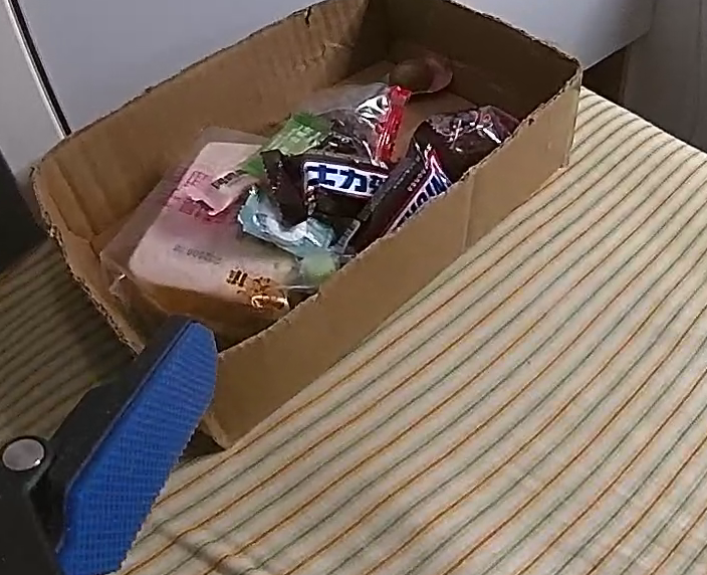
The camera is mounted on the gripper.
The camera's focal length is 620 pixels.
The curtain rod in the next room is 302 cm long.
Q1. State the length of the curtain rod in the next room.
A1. The curtain rod in the next room is 302 cm long.

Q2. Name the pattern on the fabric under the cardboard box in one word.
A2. Stripes

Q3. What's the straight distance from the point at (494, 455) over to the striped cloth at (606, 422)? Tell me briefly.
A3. Roughly 49 millimeters in a straight line.

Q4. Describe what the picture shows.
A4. An open cardboard box holding wrapped snacks sits on a striped cloth, with a blue-padded gripper jaw at the lower left.

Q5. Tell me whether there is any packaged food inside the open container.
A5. Yes, there is packaged food inside it.

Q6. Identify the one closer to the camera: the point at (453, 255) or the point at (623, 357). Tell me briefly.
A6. The point at (623, 357), it seems.

